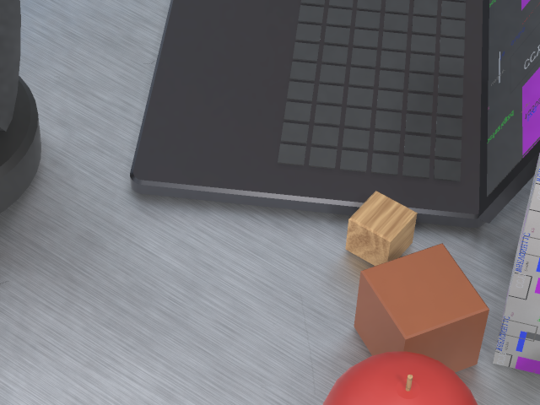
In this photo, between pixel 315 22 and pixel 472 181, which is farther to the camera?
pixel 315 22

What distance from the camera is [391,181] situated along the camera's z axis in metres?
0.914

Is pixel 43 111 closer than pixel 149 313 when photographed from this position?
No

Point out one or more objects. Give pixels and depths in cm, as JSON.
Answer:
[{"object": "block", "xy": [422, 309], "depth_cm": 79.8}]

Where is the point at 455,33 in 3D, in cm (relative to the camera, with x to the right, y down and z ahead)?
(12.3, -11.2, 100.7)

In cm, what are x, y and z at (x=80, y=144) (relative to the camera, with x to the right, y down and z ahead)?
(-11.8, -3.6, 94.2)

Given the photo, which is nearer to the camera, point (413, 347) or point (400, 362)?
point (400, 362)

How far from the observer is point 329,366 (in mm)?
833

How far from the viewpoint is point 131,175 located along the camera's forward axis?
91.1cm

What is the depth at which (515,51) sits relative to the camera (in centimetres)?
94.2

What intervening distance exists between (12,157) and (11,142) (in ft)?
0.040

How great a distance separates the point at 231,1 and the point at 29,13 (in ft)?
0.450

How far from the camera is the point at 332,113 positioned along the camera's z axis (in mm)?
951

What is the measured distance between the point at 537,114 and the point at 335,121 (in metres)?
0.134

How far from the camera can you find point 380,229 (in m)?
0.865

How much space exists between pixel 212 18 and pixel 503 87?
203 mm

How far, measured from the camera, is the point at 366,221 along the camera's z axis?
0.869 meters

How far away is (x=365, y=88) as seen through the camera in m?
0.969
